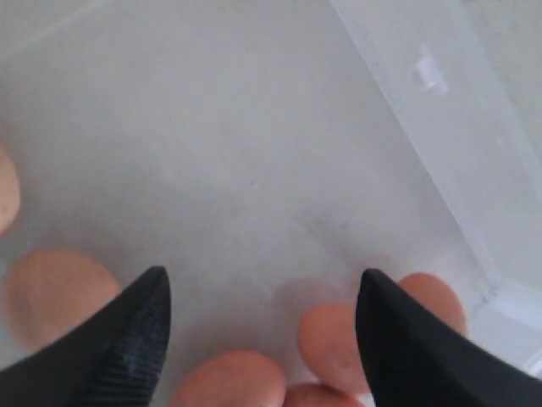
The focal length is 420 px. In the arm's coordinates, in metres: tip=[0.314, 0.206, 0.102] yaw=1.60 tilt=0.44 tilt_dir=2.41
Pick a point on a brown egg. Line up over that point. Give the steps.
Brown egg: pixel (240, 377)
Going straight down, the gripper lands at: (202, 235)
Offset right in the image ≈ 0.011 m
Offset up in the image ≈ -0.060 m
Image right, in the arm's axes = (cos(yaw), sin(yaw)) = (cos(1.60), sin(1.60)) = (-0.029, 1.000)
Image up, in the arm's axes = (-sin(yaw), cos(yaw)) = (-1.000, -0.029)
Move = offset right × image right + offset up × image up = 0.011 × (-0.029, 1.000) + (-0.060) × (-1.000, -0.029) = (0.060, 0.013) m
Target = tip + move = (0.314, 0.206) + (0.060, 0.013) = (0.374, 0.219) m
Length of the move = √(0.060² + 0.013²) = 0.061 m
Lined up to begin with (within 0.02 m)? 0.061 ≥ 0.02, so no
